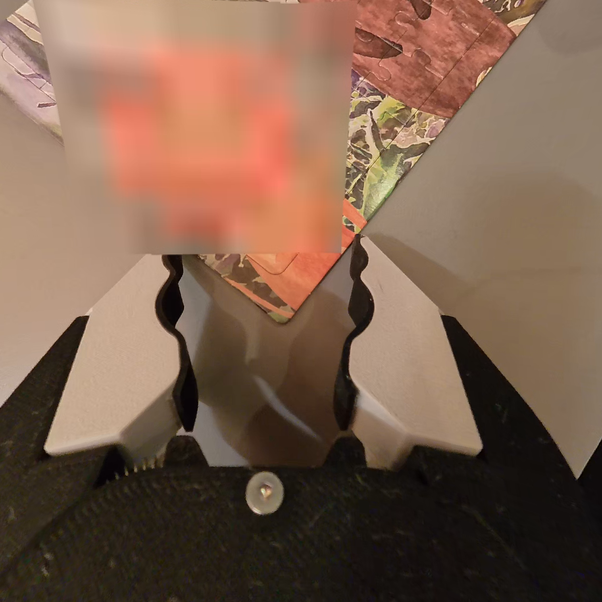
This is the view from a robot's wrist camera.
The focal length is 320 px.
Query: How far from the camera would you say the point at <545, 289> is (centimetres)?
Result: 16 cm
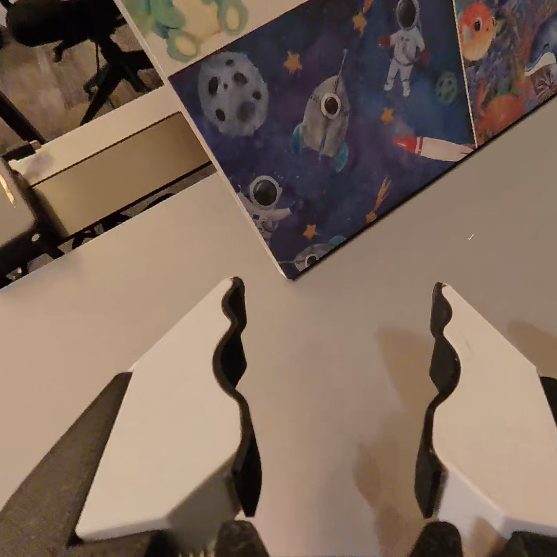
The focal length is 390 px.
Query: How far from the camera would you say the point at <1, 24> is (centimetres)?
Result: 349 cm
